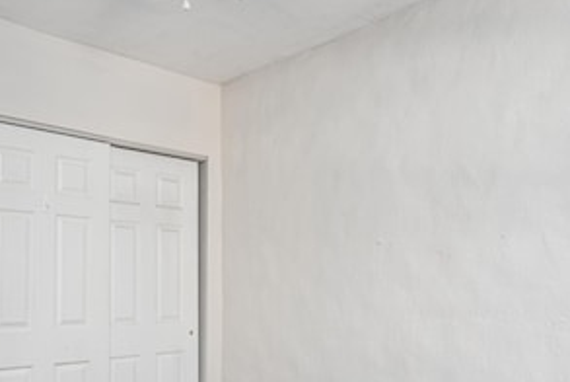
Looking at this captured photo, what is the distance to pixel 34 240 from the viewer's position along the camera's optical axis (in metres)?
3.30

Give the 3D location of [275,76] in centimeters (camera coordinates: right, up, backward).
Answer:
(-5, 70, -384)

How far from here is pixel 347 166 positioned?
3317mm

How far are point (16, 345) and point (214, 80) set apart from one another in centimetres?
212

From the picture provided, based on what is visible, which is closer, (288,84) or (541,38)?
(541,38)

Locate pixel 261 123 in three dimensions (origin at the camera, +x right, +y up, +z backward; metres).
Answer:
(-0.14, 0.41, -3.90)

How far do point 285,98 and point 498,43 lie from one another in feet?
4.64

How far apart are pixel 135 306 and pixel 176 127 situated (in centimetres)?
120

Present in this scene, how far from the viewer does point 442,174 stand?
2859 millimetres

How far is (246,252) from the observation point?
3.89m

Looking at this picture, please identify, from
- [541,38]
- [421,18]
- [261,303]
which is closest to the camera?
[541,38]

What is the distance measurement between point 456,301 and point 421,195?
561 mm

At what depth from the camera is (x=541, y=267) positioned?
2429 millimetres

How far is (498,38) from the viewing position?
8.97 ft

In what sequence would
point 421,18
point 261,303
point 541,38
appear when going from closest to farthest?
point 541,38 < point 421,18 < point 261,303

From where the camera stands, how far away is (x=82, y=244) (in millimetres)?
3473

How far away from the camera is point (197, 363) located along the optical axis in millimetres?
3936

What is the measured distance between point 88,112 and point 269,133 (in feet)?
3.56

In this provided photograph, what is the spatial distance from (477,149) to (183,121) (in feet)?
6.68

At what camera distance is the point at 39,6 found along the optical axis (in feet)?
10.3

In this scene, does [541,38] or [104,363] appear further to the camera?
[104,363]

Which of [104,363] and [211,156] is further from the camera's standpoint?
[211,156]

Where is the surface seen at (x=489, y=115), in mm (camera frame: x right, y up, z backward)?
(943, 332, -2717)
